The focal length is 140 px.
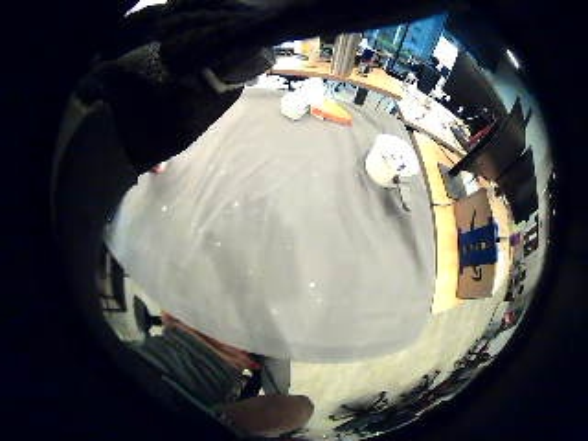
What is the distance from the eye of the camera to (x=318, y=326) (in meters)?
0.199

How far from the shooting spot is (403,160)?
0.275m

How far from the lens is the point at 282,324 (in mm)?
199

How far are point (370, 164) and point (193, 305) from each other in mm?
494

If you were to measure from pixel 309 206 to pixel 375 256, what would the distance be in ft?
0.550

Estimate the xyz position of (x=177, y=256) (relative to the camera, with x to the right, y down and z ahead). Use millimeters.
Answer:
(-253, 118, 230)

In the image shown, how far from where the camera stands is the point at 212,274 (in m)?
0.223

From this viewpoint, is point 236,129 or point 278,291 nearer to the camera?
point 278,291

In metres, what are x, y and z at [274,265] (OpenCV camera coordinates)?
(-0.039, 0.115, 0.237)

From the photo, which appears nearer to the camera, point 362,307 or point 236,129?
point 362,307

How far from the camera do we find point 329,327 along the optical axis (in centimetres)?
19.8

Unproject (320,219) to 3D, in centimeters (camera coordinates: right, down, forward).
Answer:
(4.6, 3.6, 27.2)

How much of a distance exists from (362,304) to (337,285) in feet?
0.220

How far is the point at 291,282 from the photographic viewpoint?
22.8 centimetres

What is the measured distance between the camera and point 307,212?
277 millimetres

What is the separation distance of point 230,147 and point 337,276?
375 millimetres

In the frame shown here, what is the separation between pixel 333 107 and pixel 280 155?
0.774 ft

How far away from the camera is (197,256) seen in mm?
234

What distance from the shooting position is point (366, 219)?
0.276 metres

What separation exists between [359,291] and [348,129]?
1.330 ft

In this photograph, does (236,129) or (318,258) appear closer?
(318,258)
